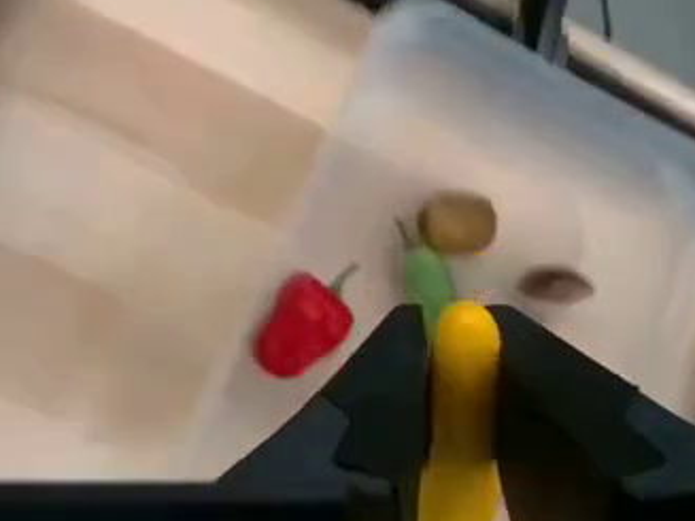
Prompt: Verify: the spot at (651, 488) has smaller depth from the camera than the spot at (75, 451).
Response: Yes.

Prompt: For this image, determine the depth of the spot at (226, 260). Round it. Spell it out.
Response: Twenty-five centimetres.

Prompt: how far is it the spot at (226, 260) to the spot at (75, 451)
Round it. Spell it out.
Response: Eight centimetres.

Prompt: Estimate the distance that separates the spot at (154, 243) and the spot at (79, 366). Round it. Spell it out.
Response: Five centimetres.

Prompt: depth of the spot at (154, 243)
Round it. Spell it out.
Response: Twenty-five centimetres.

